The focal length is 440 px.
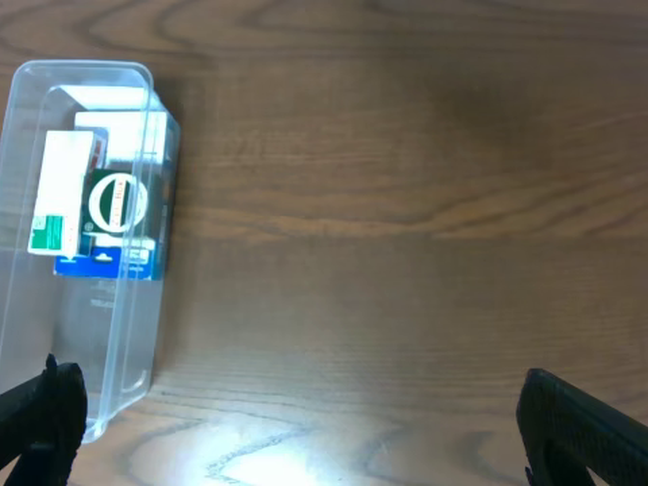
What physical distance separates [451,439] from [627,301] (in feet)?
0.67

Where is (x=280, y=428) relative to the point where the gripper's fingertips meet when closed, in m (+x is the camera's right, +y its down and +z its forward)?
(-0.037, 0.143, 0.322)

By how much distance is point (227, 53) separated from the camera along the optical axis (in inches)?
18.46

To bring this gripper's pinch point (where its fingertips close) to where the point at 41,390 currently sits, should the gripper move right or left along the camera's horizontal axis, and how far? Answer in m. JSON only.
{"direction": "left", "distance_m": 0.048}

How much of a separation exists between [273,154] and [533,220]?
264mm

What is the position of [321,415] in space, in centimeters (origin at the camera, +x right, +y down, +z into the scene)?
(-0.2, 16.3, 41.6)

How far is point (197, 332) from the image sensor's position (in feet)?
1.42

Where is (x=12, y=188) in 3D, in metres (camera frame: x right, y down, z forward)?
(-0.283, -0.050, 0.380)

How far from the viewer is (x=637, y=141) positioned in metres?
0.43

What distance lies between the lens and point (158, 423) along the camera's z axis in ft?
1.39

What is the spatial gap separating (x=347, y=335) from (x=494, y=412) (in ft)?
0.49

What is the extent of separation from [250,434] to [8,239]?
28.7 cm

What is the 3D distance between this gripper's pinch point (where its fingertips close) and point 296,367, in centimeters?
34.0

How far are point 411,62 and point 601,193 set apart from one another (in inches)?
8.87

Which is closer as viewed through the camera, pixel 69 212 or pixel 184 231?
pixel 69 212

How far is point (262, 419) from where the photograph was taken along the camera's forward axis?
41.8 cm

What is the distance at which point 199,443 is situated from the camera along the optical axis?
1.374 ft

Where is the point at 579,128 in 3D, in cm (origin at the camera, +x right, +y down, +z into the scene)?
(25.0, -11.2, 43.9)

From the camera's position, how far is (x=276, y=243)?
440 millimetres

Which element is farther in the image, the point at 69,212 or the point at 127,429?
the point at 127,429

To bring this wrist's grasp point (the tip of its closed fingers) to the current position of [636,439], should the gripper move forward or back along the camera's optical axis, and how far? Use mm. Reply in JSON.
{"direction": "back", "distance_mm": 26}

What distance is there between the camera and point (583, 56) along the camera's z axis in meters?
0.45

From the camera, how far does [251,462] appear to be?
41.4 centimetres

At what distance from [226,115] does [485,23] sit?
11.24 inches
